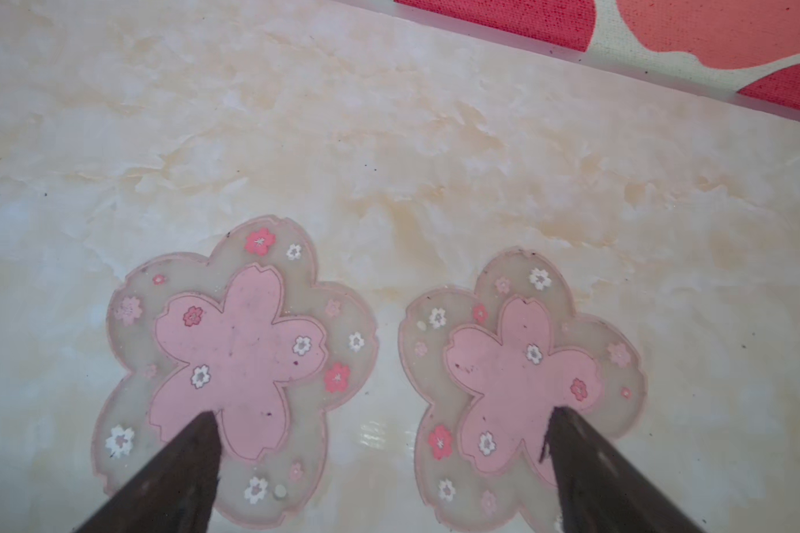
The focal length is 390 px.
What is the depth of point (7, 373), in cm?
20.7
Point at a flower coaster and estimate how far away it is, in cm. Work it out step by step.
Position in the image: (242, 339)
Opposite edges: (109, 335), (354, 393)
Size in the image = sqrt((354 - 109)^2 + (393 - 335)^2) = 252 px
Real size: about 14.2 cm
Distance = focal length * real size / size in the image = 390 * 14.2 / 252 = 22.0 cm
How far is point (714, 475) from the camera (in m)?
0.23
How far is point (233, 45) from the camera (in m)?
0.30
